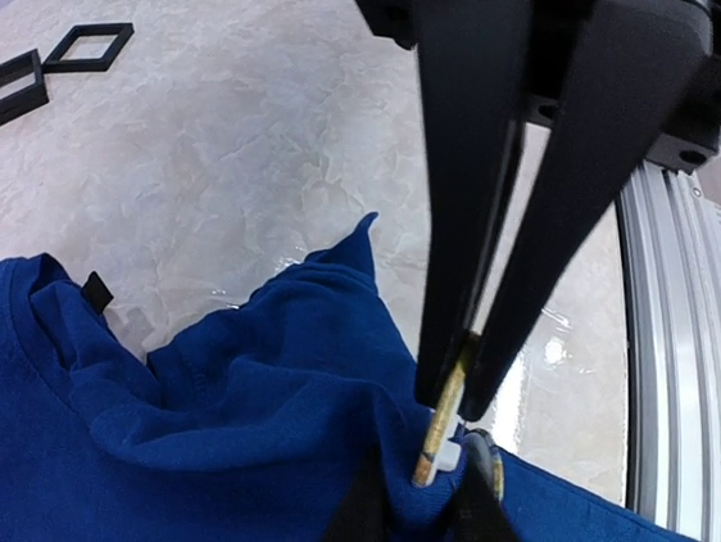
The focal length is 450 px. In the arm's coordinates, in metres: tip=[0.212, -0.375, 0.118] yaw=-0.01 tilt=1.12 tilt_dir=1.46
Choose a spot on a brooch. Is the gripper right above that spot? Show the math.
Brooch: pixel (436, 439)
Where the gripper would land: (410, 462)
Error right in the image ≈ -0.001 m
Error up in the image ≈ 0.000 m
Image right, in the arm's axes = (cos(yaw), sin(yaw)) = (cos(-0.01), sin(-0.01)) = (1.000, -0.010)
Image up, in the arm's axes = (-sin(yaw), cos(yaw)) = (0.010, 1.000)
Move = error right × image right + error up × image up = -0.001 × (1.000, -0.010) + 0.000 × (0.010, 1.000) = (-0.001, 0.000) m
New position = tip + move = (0.212, -0.375) + (-0.001, 0.000) = (0.211, -0.375) m
Length of the move = √((-0.001)² + 0.000²) = 0.001 m
Lined up (within 0.02 m)? 0.001 < 0.02, so yes
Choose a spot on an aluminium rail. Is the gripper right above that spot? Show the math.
Aluminium rail: pixel (693, 349)
Where the gripper would land: (410, 462)
Error right in the image ≈ 0.221 m
Error up in the image ≈ 0.083 m
Image right, in the arm's axes = (cos(yaw), sin(yaw)) = (cos(-0.01), sin(-0.01)) = (1.000, -0.010)
Image up, in the arm's axes = (-sin(yaw), cos(yaw)) = (0.010, 1.000)
Move = error right × image right + error up × image up = 0.221 × (1.000, -0.010) + 0.083 × (0.010, 1.000) = (0.222, 0.081) m
New position = tip + move = (0.212, -0.375) + (0.222, 0.081) = (0.434, -0.294) m
Length of the move = √(0.222² + 0.081²) = 0.236 m
Lined up (within 0.02 m)? 0.236 ≥ 0.02, so no
